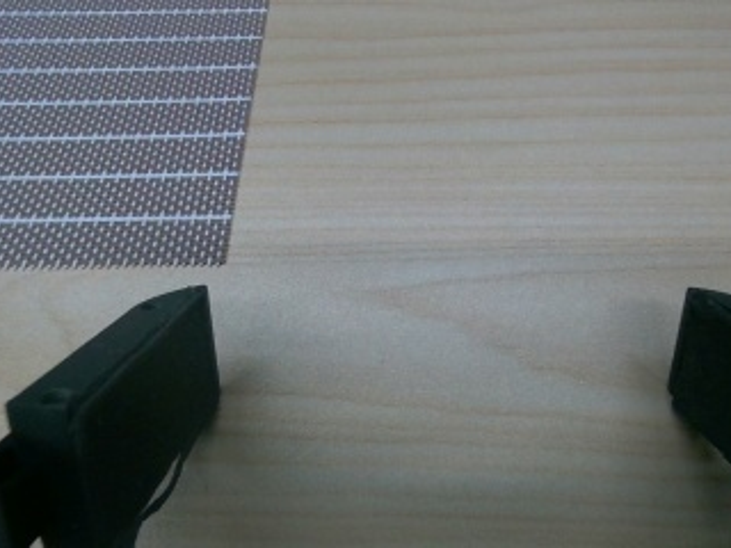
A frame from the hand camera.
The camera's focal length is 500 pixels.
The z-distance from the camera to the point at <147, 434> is 7.0 cm.
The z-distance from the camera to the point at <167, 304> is 8.0 cm.
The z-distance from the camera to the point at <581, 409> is 9.3 cm.
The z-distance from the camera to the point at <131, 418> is 6.7 cm.
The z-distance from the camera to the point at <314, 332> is 10.4 cm.
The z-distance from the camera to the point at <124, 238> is 11.8 cm.
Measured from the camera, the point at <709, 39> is 13.8 cm away.
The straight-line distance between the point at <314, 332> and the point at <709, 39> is 14.2 cm.
